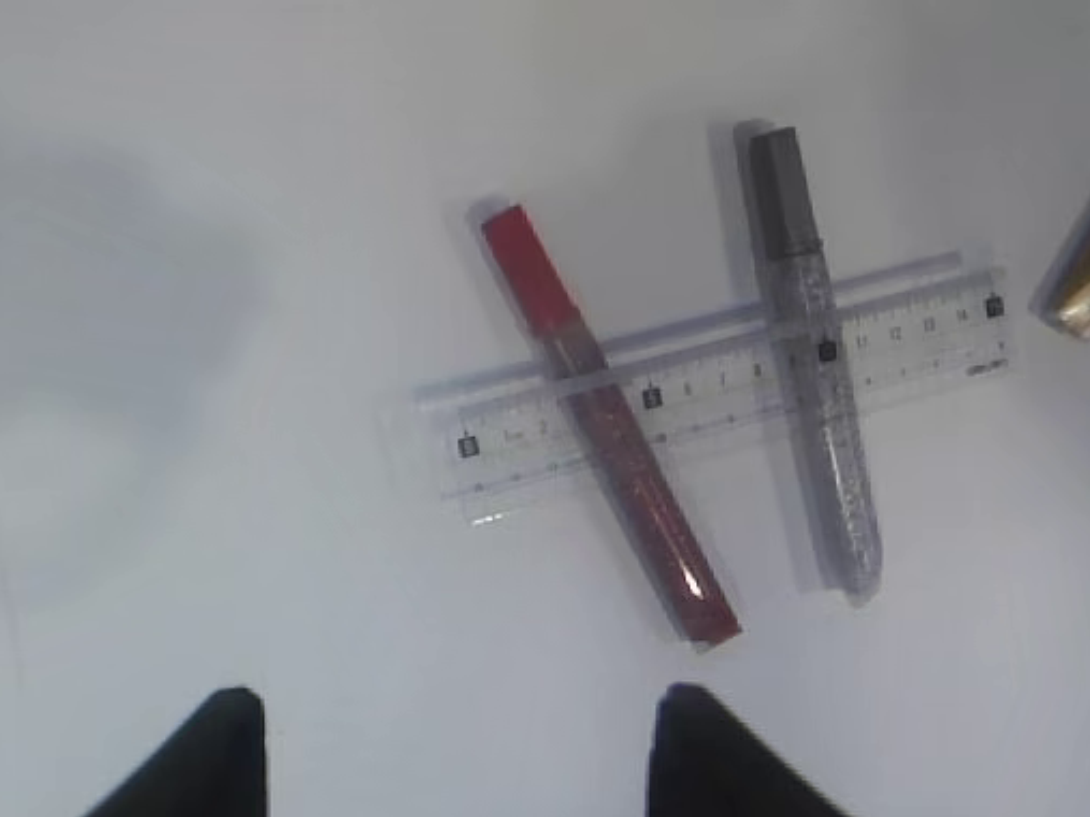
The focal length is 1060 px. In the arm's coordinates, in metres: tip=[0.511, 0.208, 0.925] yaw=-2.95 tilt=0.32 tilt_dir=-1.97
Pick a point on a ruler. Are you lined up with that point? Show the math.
Ruler: at (925, 323)
Spot straight below the gripper: (341, 543)
Error right in the image ~ 0.158 m
Error up in the image ~ 0.058 m
Image right, in the arm's axes = (cos(yaw), sin(yaw)) = (cos(-2.95), sin(-2.95)) = (-0.982, -0.190)
Image up, in the arm's axes = (-sin(yaw), cos(yaw)) = (0.190, -0.982)
Move = error right * image right + error up * image up = 0.158 * (-0.982, -0.190) + 0.058 * (0.190, -0.982) = (-0.144, -0.087) m
Goal = tip + move = (0.511, 0.208) + (-0.144, -0.087) = (0.367, 0.121) m
Length of the move = sqrt((-0.144)**2 + (-0.087)**2) = 0.168 m
Lined up (within 0.02 m)? 0.168 >= 0.02, so no
